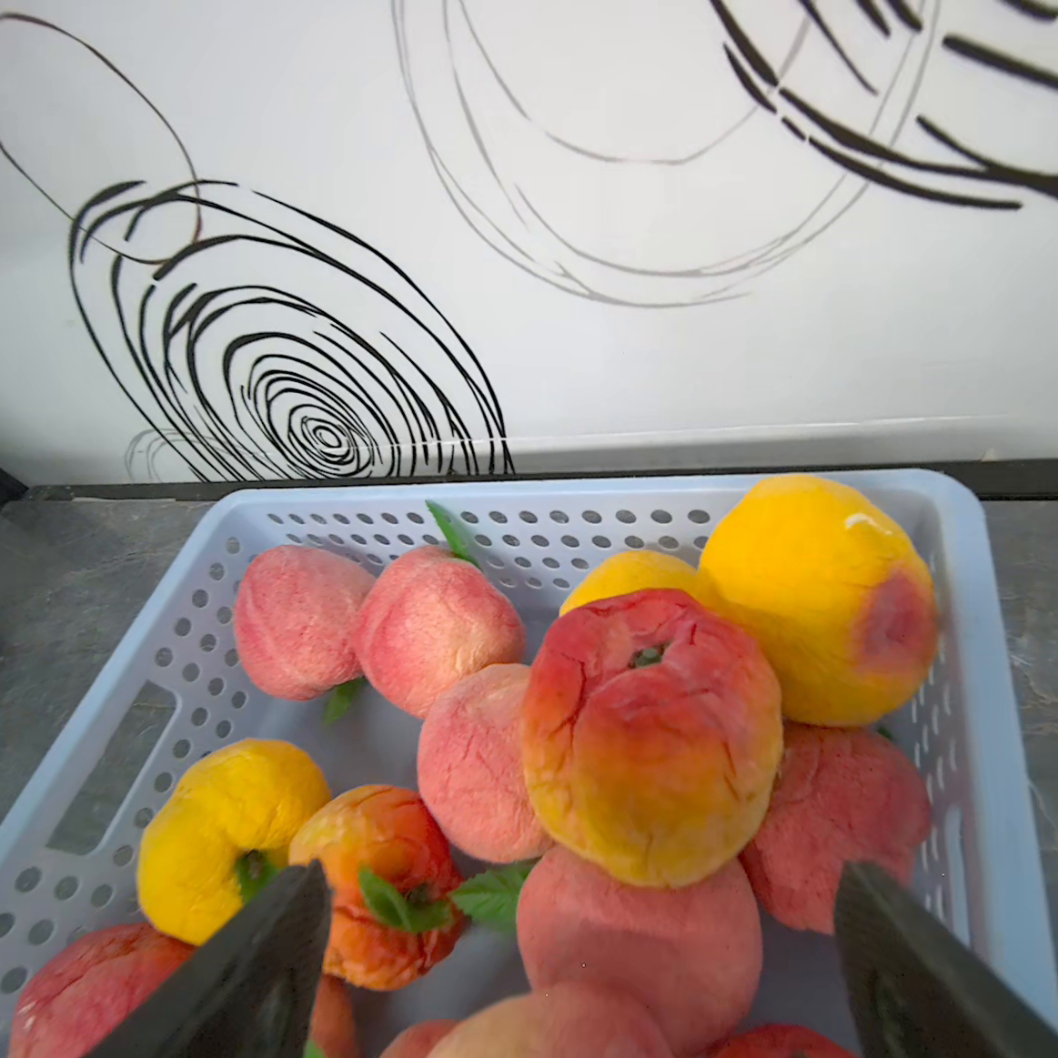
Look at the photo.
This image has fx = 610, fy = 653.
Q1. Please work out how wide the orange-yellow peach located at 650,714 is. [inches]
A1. 2.5 inches.

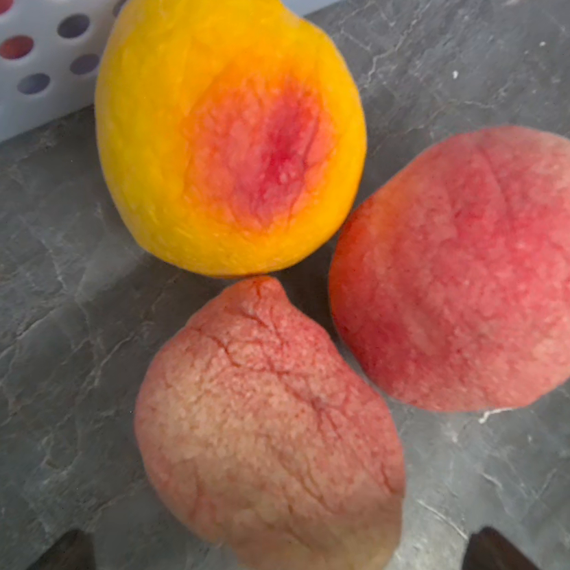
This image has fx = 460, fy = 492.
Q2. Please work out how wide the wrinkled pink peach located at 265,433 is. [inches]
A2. 1.8 inches.

